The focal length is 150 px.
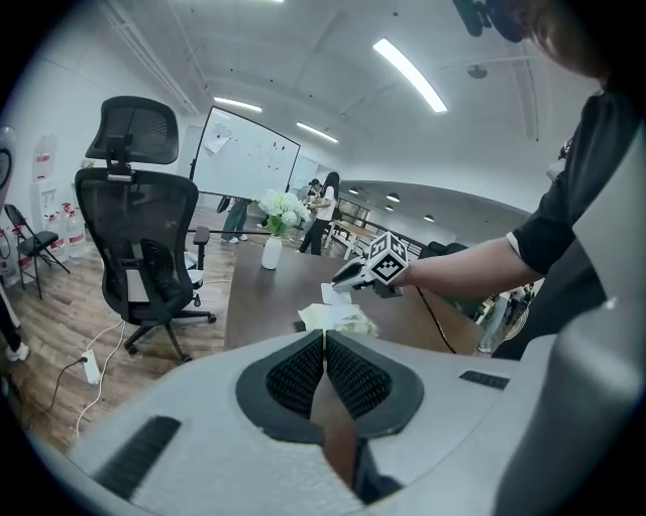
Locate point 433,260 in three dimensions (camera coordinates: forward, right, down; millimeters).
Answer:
(291, 243, 13)

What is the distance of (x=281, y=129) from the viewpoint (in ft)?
12.399

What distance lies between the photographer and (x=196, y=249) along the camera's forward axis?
5.653 feet

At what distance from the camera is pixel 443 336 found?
0.462 meters

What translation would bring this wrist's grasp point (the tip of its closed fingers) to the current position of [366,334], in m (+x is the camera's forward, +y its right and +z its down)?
(0.223, 0.098, 0.137)

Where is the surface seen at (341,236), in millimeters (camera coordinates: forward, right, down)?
(4437, 556, -543)

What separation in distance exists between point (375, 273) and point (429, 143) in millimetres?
3849

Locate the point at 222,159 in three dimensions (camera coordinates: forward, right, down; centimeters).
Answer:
(128.4, -105.8, -100.6)

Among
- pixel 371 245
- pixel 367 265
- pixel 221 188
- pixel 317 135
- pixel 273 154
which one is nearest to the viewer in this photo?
pixel 367 265

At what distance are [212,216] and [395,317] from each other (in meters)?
4.352

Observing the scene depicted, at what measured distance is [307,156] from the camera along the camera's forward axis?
4547mm

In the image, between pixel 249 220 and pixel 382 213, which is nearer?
pixel 249 220

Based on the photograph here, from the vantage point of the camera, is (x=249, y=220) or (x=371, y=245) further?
(x=249, y=220)

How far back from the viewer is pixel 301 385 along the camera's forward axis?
72mm

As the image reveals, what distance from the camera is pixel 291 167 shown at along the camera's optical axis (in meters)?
1.954

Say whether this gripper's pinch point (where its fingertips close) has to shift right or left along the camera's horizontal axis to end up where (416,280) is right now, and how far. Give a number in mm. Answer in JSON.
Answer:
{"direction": "right", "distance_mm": 203}

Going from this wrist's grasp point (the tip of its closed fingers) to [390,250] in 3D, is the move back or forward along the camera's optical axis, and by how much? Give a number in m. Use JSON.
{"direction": "forward", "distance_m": 0.175}

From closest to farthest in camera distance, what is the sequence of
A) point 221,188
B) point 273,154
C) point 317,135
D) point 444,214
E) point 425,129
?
1. point 221,188
2. point 273,154
3. point 425,129
4. point 444,214
5. point 317,135

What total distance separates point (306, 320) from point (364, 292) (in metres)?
0.365

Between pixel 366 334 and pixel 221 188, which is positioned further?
pixel 221 188

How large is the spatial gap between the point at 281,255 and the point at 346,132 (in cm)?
531.7

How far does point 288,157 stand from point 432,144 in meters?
2.976

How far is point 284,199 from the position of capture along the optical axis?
0.439 meters

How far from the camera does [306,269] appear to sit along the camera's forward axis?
2.162 feet

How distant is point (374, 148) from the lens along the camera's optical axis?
148.36 inches

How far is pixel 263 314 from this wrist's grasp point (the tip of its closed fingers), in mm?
298

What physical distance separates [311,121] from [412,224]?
434.1 centimetres
